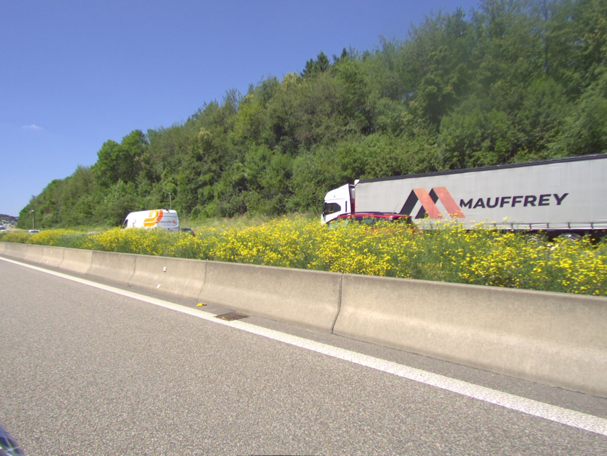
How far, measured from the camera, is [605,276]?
394 centimetres

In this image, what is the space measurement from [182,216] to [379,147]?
19.2 m

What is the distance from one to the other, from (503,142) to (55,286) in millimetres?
29257

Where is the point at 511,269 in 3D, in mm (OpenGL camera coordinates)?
(2480, -481, -4682)

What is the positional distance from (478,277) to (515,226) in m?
0.88

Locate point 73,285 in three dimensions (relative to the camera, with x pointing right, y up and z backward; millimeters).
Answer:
(-6438, -1554, -10255)

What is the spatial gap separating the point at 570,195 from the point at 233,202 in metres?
38.4

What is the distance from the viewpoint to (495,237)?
16.8ft

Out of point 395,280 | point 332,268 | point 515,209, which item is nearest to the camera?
point 395,280

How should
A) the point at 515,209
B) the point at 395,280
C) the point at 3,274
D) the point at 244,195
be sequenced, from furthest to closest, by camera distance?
the point at 244,195, the point at 515,209, the point at 3,274, the point at 395,280

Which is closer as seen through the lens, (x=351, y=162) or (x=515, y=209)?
(x=515, y=209)

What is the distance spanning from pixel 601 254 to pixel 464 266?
1333mm

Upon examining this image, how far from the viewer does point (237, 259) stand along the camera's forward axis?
7922 millimetres

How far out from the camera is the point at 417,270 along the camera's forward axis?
5.39 m

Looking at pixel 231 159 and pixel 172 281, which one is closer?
pixel 172 281

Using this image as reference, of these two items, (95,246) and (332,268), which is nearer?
(332,268)

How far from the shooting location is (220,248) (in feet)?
27.5

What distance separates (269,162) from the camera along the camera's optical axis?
45.6 meters

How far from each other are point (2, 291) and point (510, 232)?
11114 mm

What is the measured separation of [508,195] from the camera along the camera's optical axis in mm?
17775

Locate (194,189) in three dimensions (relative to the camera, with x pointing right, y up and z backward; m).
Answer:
(-17.88, 6.11, -60.77)

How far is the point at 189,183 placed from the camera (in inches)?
2505

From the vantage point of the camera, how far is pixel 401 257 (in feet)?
18.0
